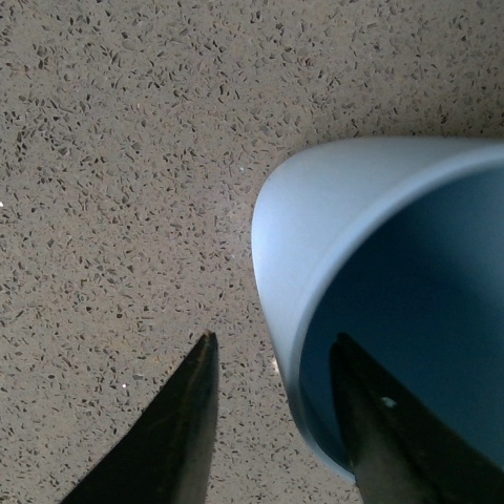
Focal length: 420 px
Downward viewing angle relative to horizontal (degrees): 75°
